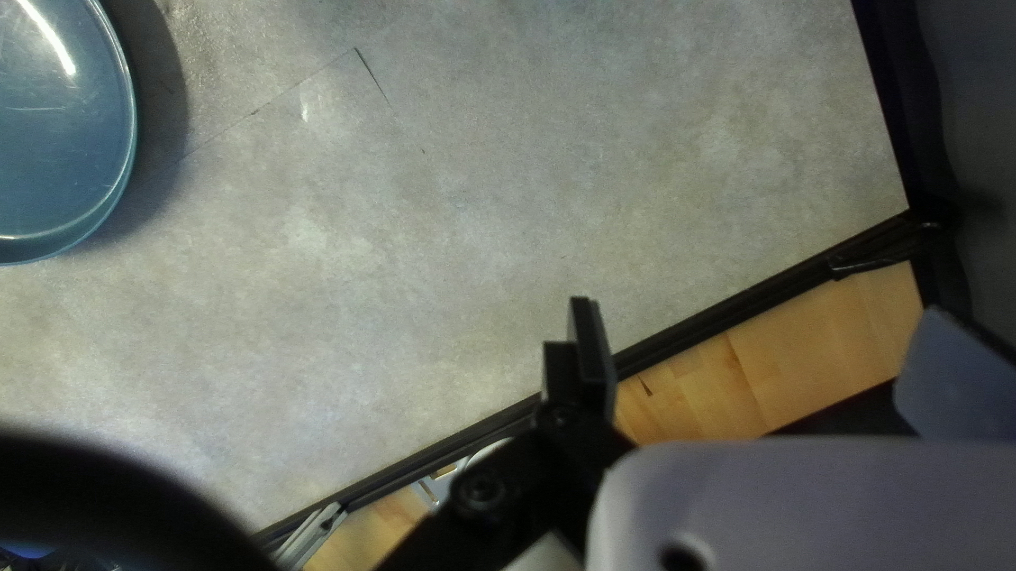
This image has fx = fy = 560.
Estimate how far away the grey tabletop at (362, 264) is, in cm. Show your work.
True span ≈ 58.4 cm
Endpoints: (32, 264), (794, 264)
Apparent span = 794 - 32 = 762 px
Distance from the camera = focal length × true span / apparent span = 560 × 58.4 / 762 = 42.9 cm
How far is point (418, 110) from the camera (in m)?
0.388
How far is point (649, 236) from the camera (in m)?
0.430
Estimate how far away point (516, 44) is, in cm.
37.4
